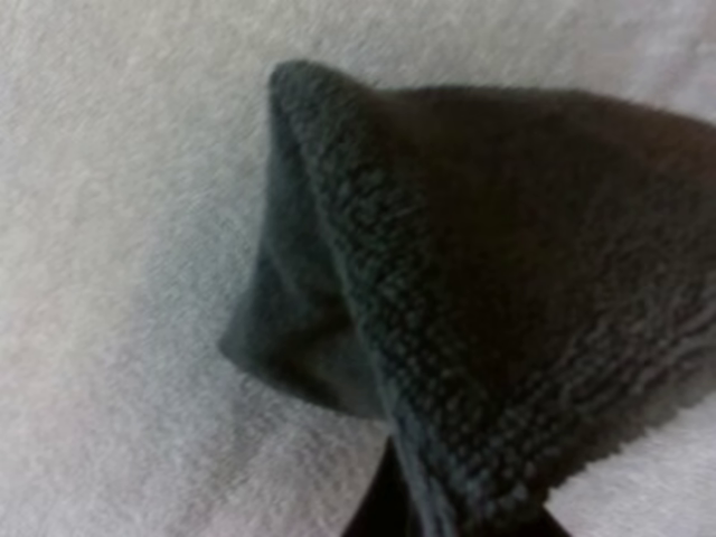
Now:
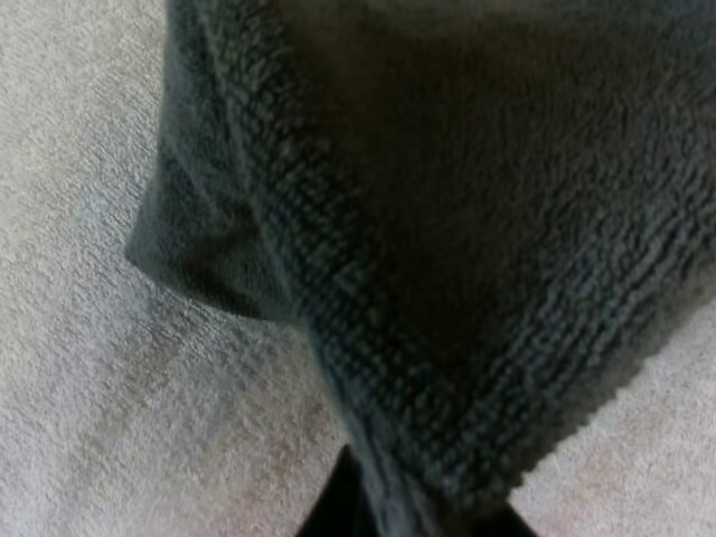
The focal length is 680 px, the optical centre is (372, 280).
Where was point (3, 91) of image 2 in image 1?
[111, 214]
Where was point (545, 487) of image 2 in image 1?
out of view
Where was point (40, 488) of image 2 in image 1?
out of view
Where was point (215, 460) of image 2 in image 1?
out of view
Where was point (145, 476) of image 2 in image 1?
out of view
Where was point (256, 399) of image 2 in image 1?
[331, 500]
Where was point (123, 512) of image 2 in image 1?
out of view
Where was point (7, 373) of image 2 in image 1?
[102, 466]
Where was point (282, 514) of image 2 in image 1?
out of view
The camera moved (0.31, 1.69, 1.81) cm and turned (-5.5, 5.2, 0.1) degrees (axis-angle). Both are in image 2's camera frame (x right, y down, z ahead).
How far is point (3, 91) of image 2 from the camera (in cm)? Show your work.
Match in image 1: (111, 214)
Lens distortion: small
With the camera's turn undone = (111, 214) rotated by (5.5, -5.2, -0.1) degrees = (33, 144)
Disparity in y = 144 - 91 = 53 px
Pixels from centre = 144 - 280 = -136 px
Depth = (focal length × move down - pixels from centre × move ahead) / disparity = (680 × 1.69 - (-136) × 1.81) / 53 = (1149.2 - (-246.16)) / 53 = 1395.36 / 53 = 26.3 cm
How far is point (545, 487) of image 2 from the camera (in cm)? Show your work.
Match in image 1: out of view, so can't triangulate
Depth by eye ≈ 27.7 cm
